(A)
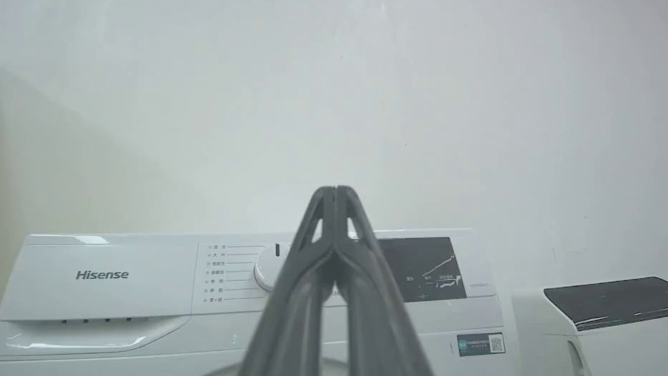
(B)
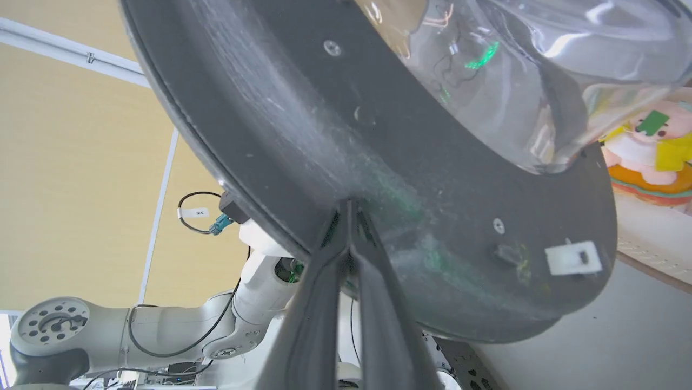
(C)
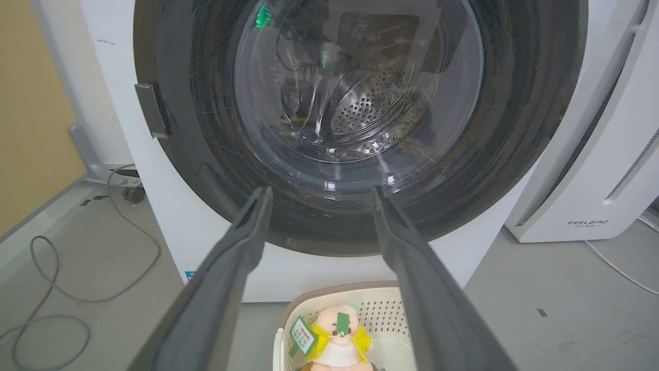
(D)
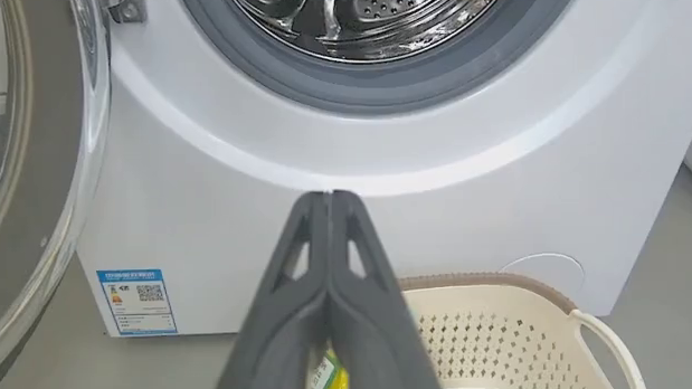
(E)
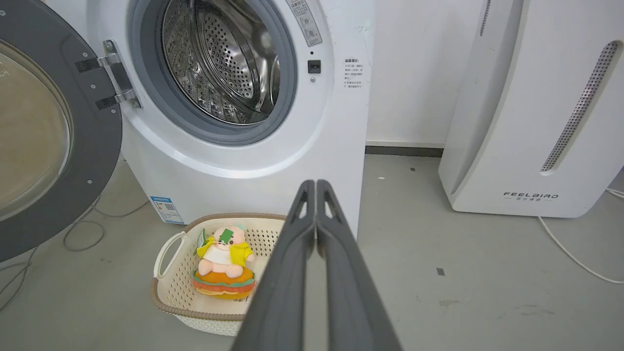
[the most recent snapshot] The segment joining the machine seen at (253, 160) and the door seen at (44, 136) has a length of 373 millimetres.
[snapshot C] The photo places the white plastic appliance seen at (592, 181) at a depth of 606 millimetres.
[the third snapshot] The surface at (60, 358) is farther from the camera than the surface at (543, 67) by 197 millimetres.
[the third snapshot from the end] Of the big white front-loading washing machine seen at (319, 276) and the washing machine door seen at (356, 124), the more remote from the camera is the big white front-loading washing machine.
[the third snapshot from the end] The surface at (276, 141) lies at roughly 369 millimetres from the camera.
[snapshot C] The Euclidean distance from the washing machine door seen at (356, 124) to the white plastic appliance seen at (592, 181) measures 683 millimetres.
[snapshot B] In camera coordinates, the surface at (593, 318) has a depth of 451 millimetres.
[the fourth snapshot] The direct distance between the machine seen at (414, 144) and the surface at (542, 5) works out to 165 millimetres.
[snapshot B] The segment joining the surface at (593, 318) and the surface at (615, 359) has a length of 66 millimetres.
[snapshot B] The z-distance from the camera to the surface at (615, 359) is 410 millimetres.
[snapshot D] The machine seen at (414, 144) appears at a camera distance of 519 millimetres.
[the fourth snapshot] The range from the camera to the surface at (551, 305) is 541 millimetres.
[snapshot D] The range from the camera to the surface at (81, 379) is 637 millimetres.
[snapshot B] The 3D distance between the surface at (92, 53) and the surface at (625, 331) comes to 1760 millimetres.
